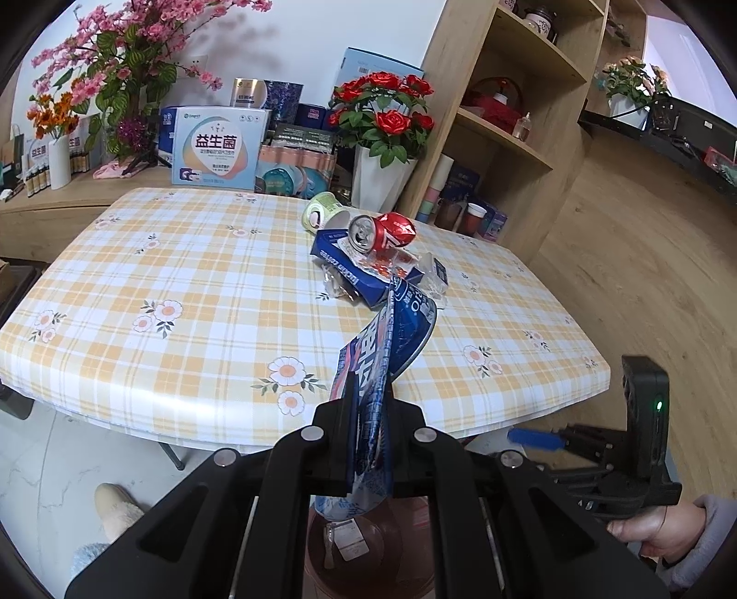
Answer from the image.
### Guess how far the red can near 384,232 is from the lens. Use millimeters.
~382 millimetres.

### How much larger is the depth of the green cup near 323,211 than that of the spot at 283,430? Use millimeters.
~237 millimetres.

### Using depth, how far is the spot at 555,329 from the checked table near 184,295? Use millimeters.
~718 millimetres.

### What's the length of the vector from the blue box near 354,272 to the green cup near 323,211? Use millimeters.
~168 millimetres.

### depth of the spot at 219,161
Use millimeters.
~632 millimetres.

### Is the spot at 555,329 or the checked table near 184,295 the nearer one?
The checked table near 184,295.

